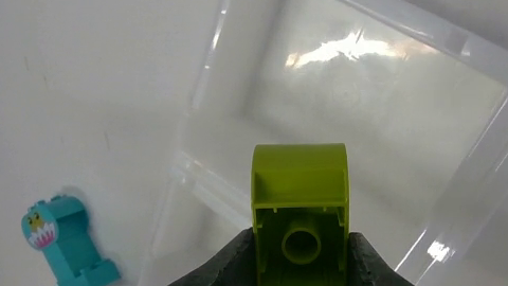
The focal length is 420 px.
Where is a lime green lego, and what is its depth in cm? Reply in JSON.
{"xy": [301, 181], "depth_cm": 13.6}
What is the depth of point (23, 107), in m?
0.404
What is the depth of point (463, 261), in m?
0.248
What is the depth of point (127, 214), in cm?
37.7
